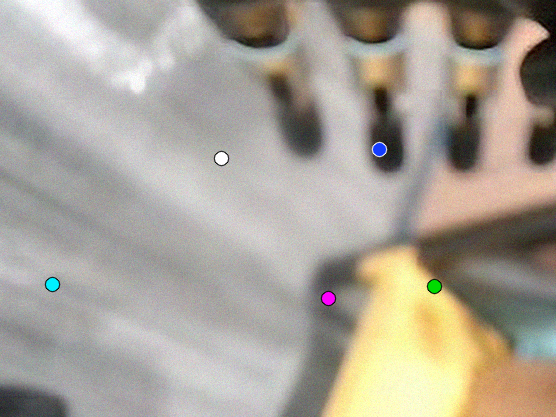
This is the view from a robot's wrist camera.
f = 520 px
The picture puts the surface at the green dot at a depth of 0.598 metres.
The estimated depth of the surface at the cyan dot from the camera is 0.601 metres.
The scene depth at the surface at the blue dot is 0.156 metres.
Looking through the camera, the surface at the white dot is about 0.739 metres away.
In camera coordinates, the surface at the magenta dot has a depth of 0.771 metres.
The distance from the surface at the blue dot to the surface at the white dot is 0.593 metres.
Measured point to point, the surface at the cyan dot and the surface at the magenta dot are 0.347 metres apart.
